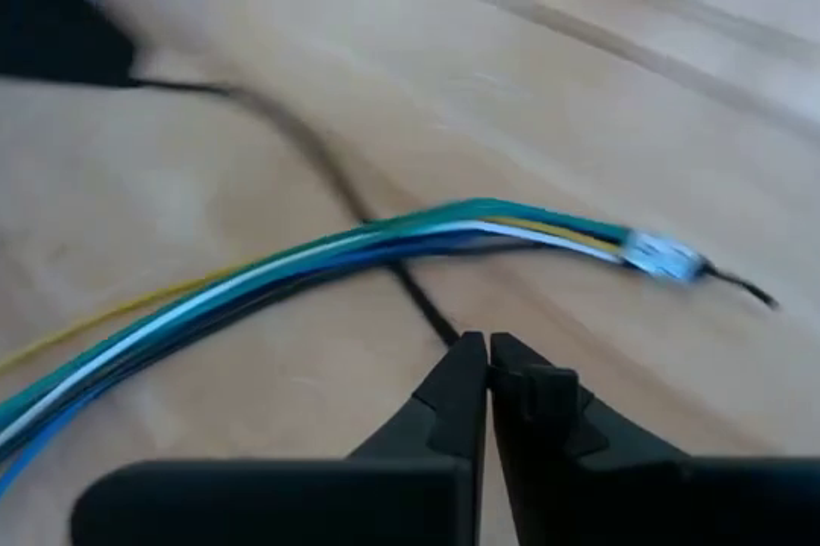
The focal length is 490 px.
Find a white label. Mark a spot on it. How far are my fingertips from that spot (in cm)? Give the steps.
Where the fingertips would meet: pixel (492, 355), depth ≈ 10.9 cm
White label: pixel (655, 255), depth ≈ 14.9 cm
Forward = object depth − fingertip depth = 14.9 − 10.9 = 4.0 cm
Right of the fingertips ≈ 5.4 cm
Down from the fingertips ≈ -2.4 cm
Distance = √(forward² + right² + down²) = √(4.0² + 5.4² + (-2.4)²) = 7.1 cm
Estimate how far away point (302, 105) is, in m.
0.201
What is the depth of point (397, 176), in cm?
17.6
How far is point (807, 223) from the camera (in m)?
0.155
